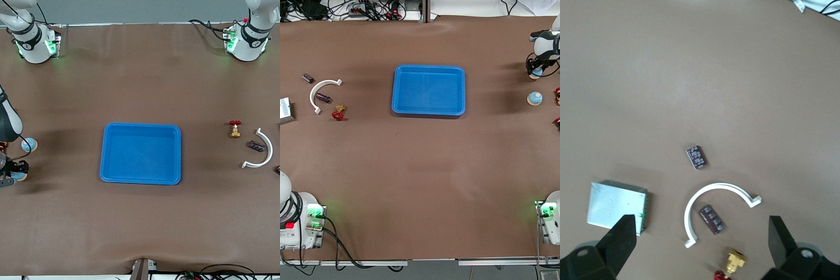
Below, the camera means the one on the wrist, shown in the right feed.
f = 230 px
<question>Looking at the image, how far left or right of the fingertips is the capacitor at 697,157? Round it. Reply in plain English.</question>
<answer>Just about 0.03 metres left.</answer>
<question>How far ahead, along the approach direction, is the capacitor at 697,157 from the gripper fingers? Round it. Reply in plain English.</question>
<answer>0.32 metres from the fingertips.</answer>
